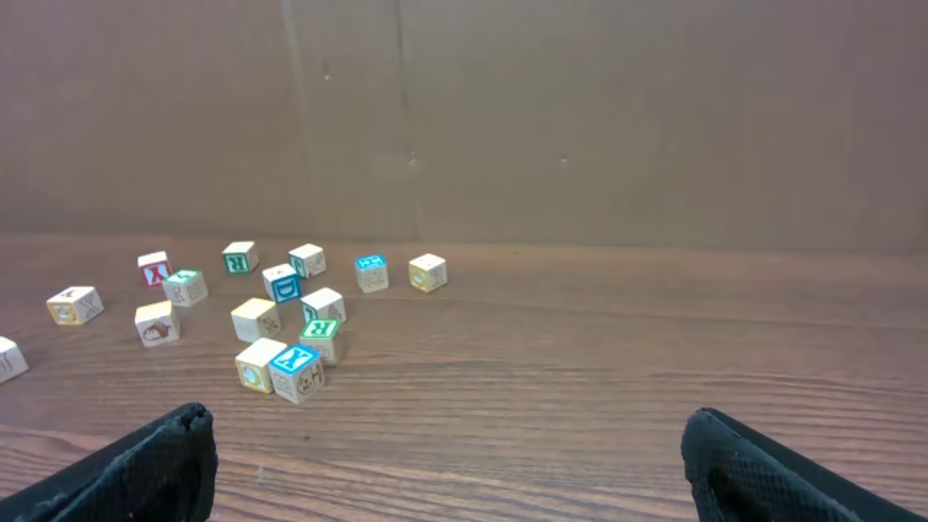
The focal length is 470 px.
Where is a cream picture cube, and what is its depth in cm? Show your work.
Position in the image: (255, 318)
Opposite edges: (233, 325), (277, 314)
Apparent size = sqrt((277 - 233)^2 + (325 - 314)^2) = 45 px
Actual size ≈ 4.0 cm
Depth = focal length * actual size / apparent size = 470 * 4.0 / 45 = 41.8 cm
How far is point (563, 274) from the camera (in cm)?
54.9
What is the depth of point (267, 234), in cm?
69.8
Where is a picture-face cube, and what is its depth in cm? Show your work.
Position in the image: (297, 376)
Opposite edges: (292, 347), (302, 401)
Apparent size = sqrt((302 - 292)^2 + (401 - 347)^2) = 55 px
Actual size ≈ 4.4 cm
Depth = focal length * actual size / apparent size = 470 * 4.4 / 55 = 37.6 cm
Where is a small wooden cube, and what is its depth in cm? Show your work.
Position in the image: (76, 305)
Opposite edges: (67, 289), (83, 323)
Apparent size = sqrt((83 - 67)^2 + (323 - 289)^2) = 38 px
Actual size ≈ 4.0 cm
Depth = focal length * actual size / apparent size = 470 * 4.0 / 38 = 49.5 cm
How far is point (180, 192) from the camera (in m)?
0.695
